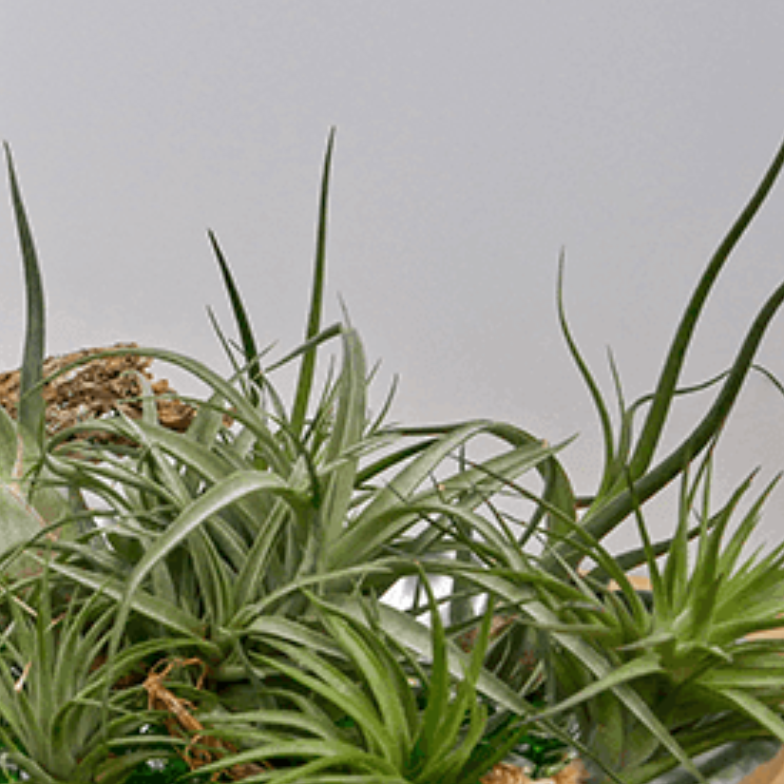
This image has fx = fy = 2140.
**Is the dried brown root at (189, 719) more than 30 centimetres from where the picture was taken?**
yes

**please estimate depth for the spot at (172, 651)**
approx. 67.0 centimetres

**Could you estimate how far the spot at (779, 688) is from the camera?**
approx. 61.1 centimetres

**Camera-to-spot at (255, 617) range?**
approx. 65.9 centimetres

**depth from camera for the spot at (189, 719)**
approx. 63.8 centimetres

